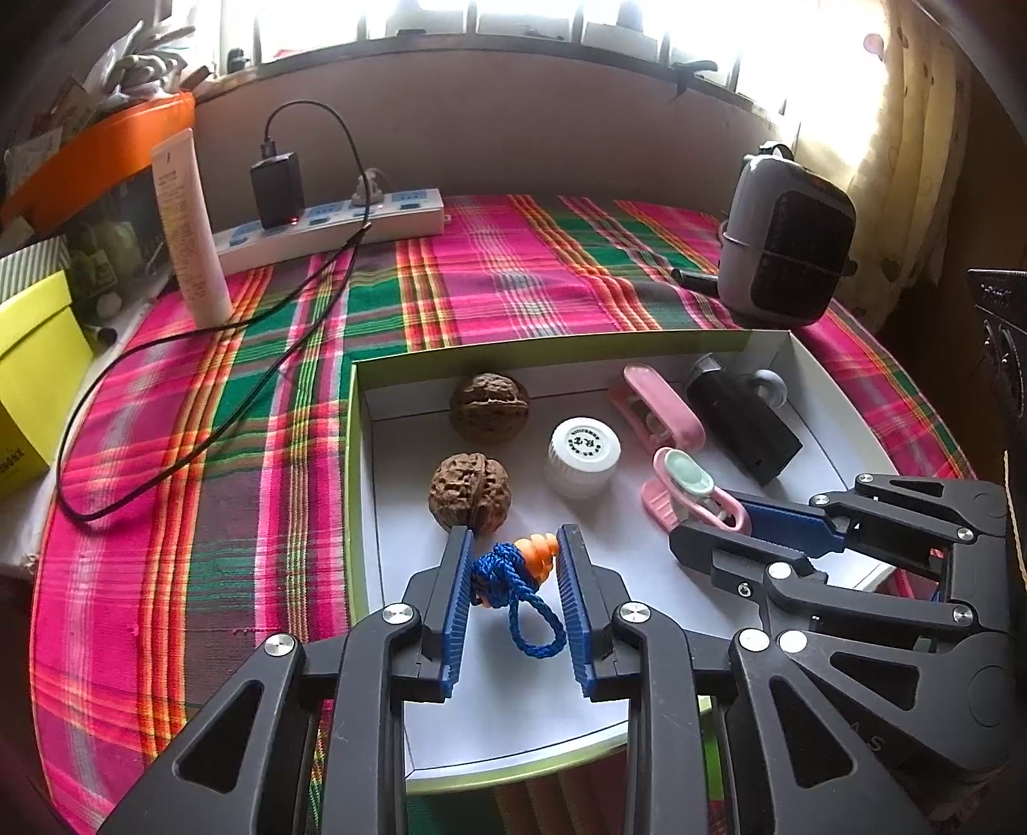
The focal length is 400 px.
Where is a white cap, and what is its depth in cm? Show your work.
Position in the image: (583, 456)
Edges: (569, 497), (594, 419)
Apparent size = √((594 − 569)² + (497 − 419)²) = 82 px
True size ≈ 3.2 cm
Depth = focal length × true size ÷ apparent size = 400 × 3.2 ÷ 82 = 15.6 cm
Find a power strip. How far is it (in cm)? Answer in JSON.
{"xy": [244, 247], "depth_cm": 26.2}
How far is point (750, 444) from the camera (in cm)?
15.8
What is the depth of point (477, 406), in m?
0.150
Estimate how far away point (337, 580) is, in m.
0.126
